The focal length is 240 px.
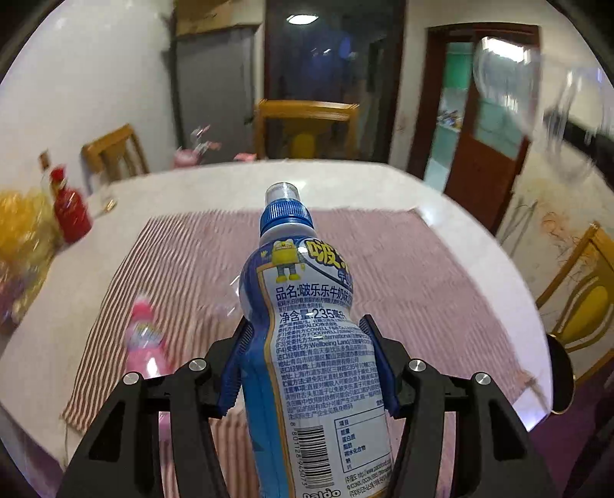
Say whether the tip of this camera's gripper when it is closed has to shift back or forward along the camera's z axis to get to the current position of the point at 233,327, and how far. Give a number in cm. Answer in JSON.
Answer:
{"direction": "forward", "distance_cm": 13.9}

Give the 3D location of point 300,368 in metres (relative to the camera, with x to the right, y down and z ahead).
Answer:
(-0.002, 0.036, 0.072)

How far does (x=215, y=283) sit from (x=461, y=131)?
7.999ft

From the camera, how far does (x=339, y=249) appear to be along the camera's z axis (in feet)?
1.281

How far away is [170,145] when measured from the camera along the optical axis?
145.1 centimetres

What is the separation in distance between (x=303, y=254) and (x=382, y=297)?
251mm

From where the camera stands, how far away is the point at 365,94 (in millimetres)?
2263

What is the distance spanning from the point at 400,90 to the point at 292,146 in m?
2.208

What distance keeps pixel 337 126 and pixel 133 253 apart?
846 mm

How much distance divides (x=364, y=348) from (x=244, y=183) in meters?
0.579

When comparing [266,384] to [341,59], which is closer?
[266,384]

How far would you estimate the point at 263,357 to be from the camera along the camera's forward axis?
77mm

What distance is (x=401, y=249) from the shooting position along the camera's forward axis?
399mm

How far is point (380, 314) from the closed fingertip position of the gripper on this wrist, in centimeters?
19.4

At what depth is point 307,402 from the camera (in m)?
0.067

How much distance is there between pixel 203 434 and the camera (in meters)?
0.045

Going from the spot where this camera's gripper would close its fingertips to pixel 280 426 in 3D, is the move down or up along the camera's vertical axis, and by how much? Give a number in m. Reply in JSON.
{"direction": "down", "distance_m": 0.022}

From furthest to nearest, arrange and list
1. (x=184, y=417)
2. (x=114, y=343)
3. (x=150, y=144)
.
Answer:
(x=150, y=144), (x=114, y=343), (x=184, y=417)

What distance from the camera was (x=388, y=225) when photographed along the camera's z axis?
0.456 meters

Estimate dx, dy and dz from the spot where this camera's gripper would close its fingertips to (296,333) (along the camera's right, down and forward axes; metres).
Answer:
(-0.003, -0.009, -0.051)

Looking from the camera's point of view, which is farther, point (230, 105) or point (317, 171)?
point (230, 105)

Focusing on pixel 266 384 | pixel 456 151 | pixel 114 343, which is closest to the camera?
pixel 266 384

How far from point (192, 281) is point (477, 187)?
2.189 metres

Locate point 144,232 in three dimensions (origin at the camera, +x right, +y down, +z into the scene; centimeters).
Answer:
(-33.7, -5.5, 40.8)

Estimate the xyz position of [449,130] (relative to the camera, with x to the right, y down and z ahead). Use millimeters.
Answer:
(2252, -2005, 2790)

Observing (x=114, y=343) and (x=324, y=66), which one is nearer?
(x=114, y=343)

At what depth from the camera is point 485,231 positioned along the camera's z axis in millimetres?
484
